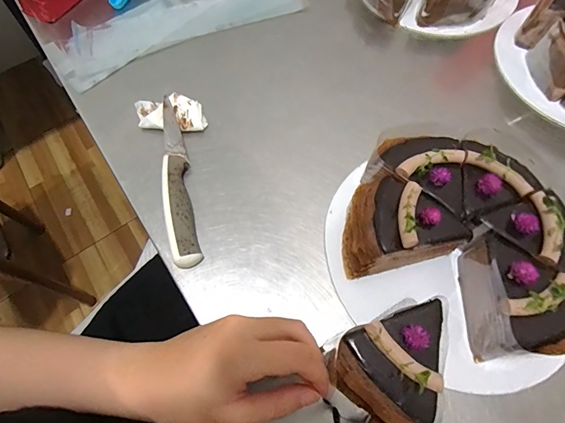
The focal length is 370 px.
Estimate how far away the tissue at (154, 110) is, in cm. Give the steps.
Edges: (135, 109), (204, 114)
Actual size across the view ≈ 7.8 cm
Apparent size = √((204 − 135)² + (114 − 109)²) = 69 px
Distance = focal length × actual size / apparent size = 370 × 7.8 / 69 = 41.8 cm
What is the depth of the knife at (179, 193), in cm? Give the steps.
Edges: (163, 99), (189, 269)
Actual size across the view ≈ 17.4 cm
Apparent size = √((189 − 163)² + (269 − 99)²) = 172 px
Distance = focal length × actual size / apparent size = 370 × 17.4 / 172 = 37.4 cm
